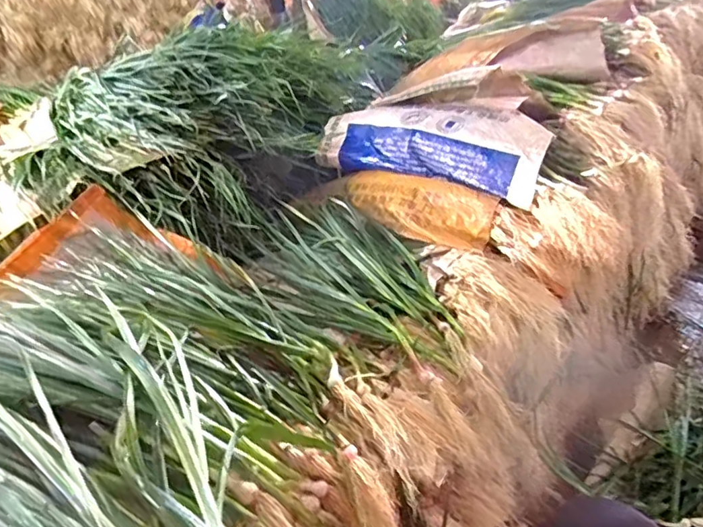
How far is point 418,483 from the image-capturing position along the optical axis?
63.2 centimetres

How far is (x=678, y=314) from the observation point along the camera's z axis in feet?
4.893

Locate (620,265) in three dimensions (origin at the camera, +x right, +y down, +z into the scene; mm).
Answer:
(524, 3, 1026)

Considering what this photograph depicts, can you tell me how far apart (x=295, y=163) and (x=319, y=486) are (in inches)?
33.77

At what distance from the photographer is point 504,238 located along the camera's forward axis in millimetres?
992

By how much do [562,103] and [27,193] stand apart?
1.090 m

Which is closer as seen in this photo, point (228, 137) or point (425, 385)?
point (425, 385)

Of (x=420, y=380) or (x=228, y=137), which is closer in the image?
(x=420, y=380)

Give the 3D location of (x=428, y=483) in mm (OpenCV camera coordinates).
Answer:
(91, 259, 633)

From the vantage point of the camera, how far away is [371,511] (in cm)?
55.4

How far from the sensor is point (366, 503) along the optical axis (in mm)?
554

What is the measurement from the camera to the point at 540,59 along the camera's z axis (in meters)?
1.286

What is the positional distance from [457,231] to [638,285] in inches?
19.74

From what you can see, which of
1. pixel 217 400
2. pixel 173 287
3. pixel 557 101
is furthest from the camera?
pixel 557 101

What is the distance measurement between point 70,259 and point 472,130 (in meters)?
0.797

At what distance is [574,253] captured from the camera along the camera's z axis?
96.6 centimetres

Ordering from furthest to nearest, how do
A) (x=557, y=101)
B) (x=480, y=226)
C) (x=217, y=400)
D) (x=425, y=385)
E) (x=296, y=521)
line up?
(x=557, y=101) > (x=480, y=226) > (x=425, y=385) > (x=217, y=400) > (x=296, y=521)

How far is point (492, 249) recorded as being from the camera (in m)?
0.999

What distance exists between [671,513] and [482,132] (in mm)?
762

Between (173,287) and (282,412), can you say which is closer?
(282,412)

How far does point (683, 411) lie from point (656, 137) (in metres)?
0.604

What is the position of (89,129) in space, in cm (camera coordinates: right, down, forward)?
(-58.0, -29.8, 123.1)

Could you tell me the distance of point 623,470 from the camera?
982mm
